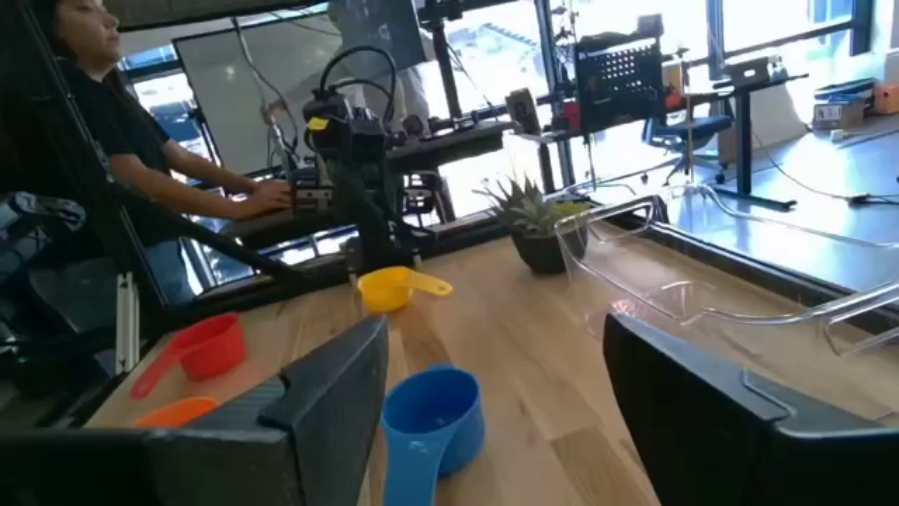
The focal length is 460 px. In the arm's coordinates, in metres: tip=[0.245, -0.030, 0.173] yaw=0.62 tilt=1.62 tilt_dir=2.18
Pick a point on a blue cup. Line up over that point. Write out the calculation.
Blue cup: pixel (431, 416)
Going straight down, the gripper lands: below the image
Error right in the image: about -0.071 m
Error up in the image: about 0.210 m
Image right, in the arm's axes = (cos(yaw), sin(yaw)) = (cos(0.62), sin(0.62)) = (0.814, 0.581)
Image up, in the arm's axes = (-sin(yaw), cos(yaw)) = (-0.581, 0.814)
Move = error right * image right + error up * image up = -0.071 * (0.814, 0.581) + 0.210 * (-0.581, 0.814) = (-0.180, 0.130) m
Goal = tip + move = (0.245, -0.030) + (-0.180, 0.130) = (0.065, 0.100) m
Length of the move = sqrt((-0.180)^2 + 0.130^2) = 0.222 m
Already lined up (within 0.02 m)? 0.222 >= 0.02, so no
